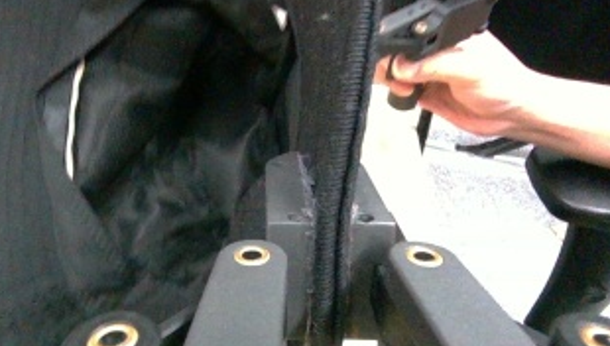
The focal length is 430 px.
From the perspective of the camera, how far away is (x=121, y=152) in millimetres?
291

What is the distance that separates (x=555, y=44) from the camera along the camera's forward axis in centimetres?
101.2

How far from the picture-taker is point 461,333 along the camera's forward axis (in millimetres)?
56

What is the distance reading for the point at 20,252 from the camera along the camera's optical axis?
0.780 feet

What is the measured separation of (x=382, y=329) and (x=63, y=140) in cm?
27.1

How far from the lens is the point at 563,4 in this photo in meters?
0.967

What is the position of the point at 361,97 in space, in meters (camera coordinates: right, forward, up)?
(0.010, 0.079, 0.014)

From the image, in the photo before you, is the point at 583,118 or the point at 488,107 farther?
the point at 583,118

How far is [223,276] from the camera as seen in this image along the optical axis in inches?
2.60

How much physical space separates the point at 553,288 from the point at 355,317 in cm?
46.2

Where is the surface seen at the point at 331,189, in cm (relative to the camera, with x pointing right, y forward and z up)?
(0.5, 8.0, -0.3)

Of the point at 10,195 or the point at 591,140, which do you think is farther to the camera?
the point at 591,140

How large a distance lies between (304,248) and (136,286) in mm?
209

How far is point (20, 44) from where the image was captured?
0.270 metres

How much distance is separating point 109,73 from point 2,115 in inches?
2.88

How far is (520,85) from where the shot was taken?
29.5 cm

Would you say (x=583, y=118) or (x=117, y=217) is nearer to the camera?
(x=117, y=217)
